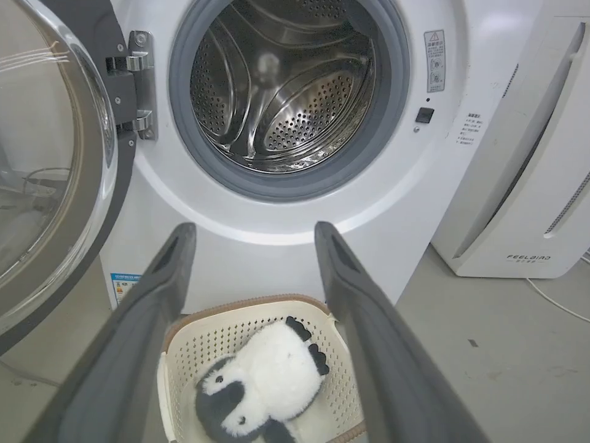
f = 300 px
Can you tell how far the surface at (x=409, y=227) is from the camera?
56.6 cm

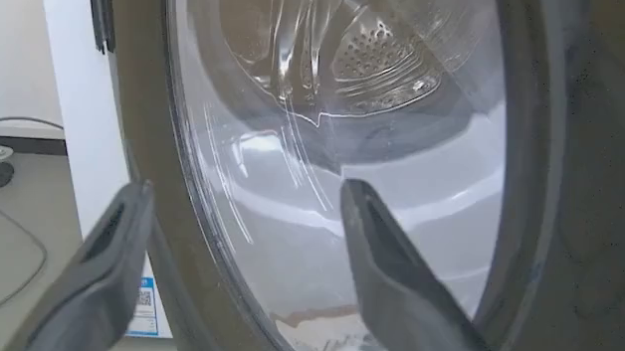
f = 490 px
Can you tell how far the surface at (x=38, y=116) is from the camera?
103.2 cm

